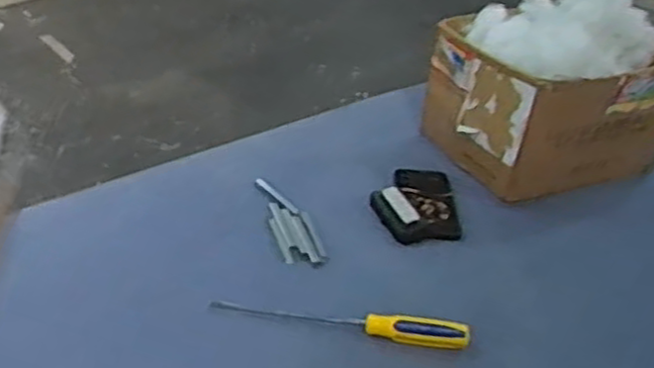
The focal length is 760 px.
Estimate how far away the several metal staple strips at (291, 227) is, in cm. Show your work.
Opposite edges: (257, 178), (295, 262)
Physical size ≈ 12.5 cm
Size in the image = √((295 - 257)² + (262 - 178)²) = 92 px
Distance from the camera = focal length × physical size / size in the image = 760 × 12.5 / 92 = 103.3 cm
